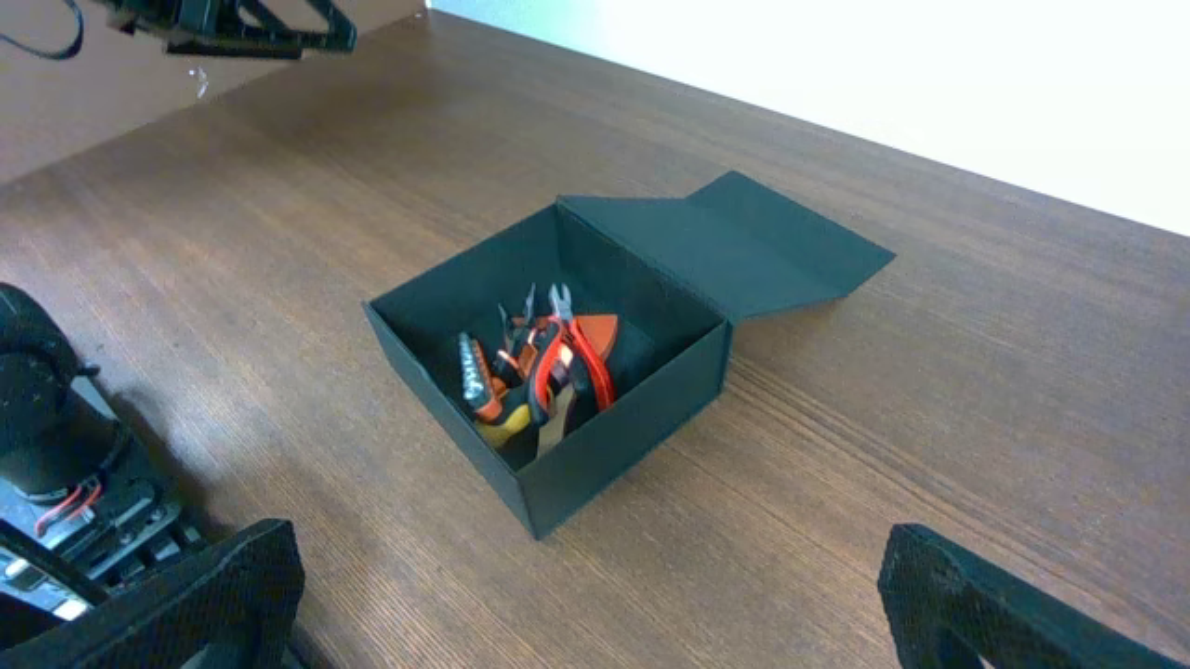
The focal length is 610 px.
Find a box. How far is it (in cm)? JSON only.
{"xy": [713, 259], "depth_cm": 49.5}
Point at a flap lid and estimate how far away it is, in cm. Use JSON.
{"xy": [757, 251], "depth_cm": 55.8}
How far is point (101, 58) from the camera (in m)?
0.78
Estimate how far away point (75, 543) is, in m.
0.38
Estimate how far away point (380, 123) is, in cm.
80.8
